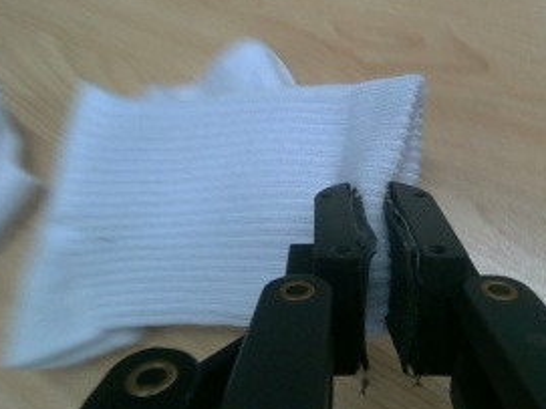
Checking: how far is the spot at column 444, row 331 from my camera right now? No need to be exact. 3 in
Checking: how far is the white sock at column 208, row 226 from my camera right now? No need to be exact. 5 in
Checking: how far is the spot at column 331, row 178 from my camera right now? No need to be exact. 5 in
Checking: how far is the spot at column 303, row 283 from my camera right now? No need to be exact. 3 in
